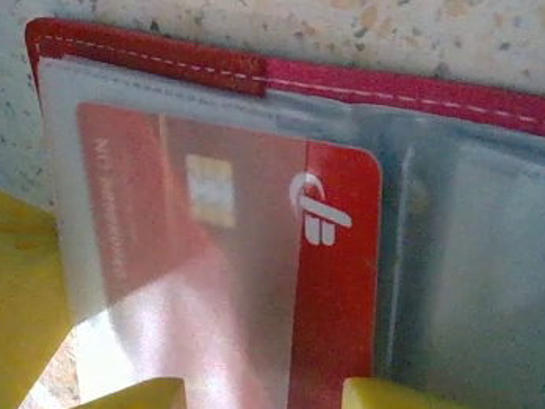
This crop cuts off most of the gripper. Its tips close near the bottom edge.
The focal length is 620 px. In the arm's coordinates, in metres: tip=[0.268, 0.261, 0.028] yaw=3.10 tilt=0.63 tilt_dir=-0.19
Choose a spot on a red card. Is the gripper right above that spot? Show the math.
Red card: pixel (221, 253)
Spot straight below the gripper: (294, 377)
Gap right in the image ≈ -0.013 m
Gap up in the image ≈ 0.019 m
Image right, in the arm's axes = (cos(yaw), sin(yaw)) = (cos(3.10), sin(3.10)) = (-0.999, 0.042)
Image up, in the arm's axes = (-sin(yaw), cos(yaw)) = (-0.042, -0.999)
Move = gap right · image right + gap up · image up = -0.013 · (-0.999, 0.042) + 0.019 · (-0.042, -0.999) = (0.012, -0.020) m
Target = tip + move = (0.268, 0.261) + (0.012, -0.020) = (0.280, 0.241) m
Length of the move = √(0.012² + (-0.020)²) = 0.023 m
Lined up (within 0.02 m)? 0.023 ≥ 0.02, so no
